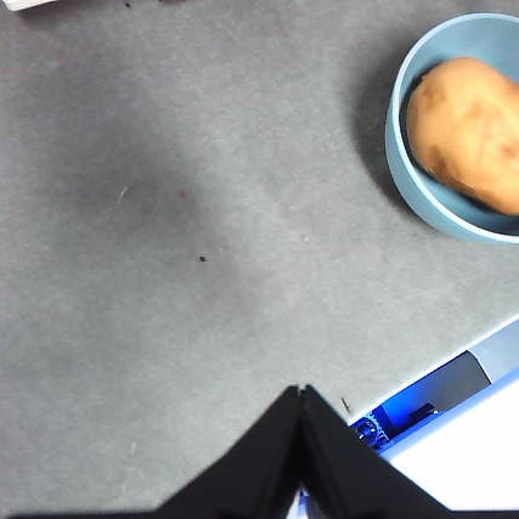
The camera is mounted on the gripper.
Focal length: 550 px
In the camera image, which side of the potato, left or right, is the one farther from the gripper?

right

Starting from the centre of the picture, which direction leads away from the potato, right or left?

left

